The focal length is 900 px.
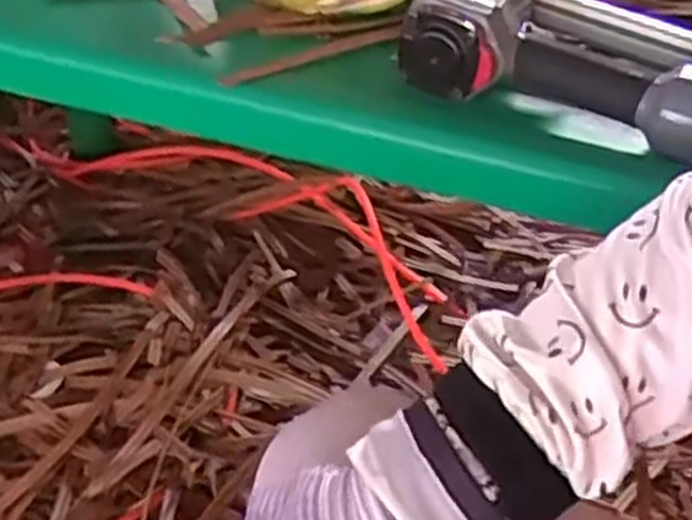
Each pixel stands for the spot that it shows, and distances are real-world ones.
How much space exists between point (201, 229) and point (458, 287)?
0.35 m

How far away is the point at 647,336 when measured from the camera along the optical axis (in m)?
0.32

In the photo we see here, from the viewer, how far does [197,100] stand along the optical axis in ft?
1.88

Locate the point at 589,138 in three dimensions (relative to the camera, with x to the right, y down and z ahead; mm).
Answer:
(152, -76, 543)

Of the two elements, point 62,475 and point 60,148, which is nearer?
point 62,475

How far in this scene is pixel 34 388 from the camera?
3.242 feet

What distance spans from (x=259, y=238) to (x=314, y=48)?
2.074ft

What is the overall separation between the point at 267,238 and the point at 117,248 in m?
0.19

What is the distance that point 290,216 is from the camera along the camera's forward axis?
4.105 feet

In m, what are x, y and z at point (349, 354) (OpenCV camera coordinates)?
(0.006, 0.110, 1.074)

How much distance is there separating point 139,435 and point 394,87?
462mm

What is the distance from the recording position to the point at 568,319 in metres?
0.33

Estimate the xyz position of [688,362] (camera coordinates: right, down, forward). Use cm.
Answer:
(12.5, 3.8, 31.9)

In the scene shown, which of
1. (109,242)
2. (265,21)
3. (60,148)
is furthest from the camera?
(60,148)

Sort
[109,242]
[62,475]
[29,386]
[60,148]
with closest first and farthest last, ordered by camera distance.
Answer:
[62,475], [29,386], [109,242], [60,148]

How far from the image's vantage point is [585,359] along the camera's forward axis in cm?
32.3

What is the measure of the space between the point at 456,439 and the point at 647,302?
8.8 cm

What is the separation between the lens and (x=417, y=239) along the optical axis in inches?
48.08

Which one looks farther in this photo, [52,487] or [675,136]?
[52,487]

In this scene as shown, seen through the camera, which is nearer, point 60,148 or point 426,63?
point 426,63

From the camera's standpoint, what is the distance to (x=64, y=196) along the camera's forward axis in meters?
1.26

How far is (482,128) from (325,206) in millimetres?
650

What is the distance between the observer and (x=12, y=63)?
0.60 meters
